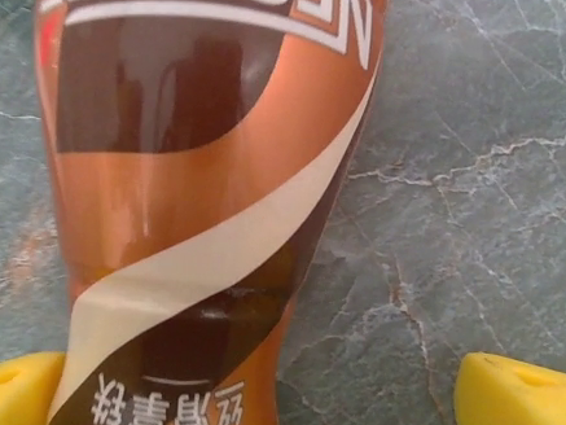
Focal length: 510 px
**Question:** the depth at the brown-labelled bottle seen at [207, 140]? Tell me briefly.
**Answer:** I'd say 6.1cm.

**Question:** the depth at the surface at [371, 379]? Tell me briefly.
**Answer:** I'd say 10.1cm.

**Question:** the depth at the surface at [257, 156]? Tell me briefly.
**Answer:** I'd say 6.3cm.

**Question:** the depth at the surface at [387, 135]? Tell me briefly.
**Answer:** I'd say 10.9cm.

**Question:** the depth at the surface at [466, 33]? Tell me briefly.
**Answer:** I'd say 11.1cm.

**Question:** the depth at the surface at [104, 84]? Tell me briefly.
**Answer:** I'd say 6.2cm.

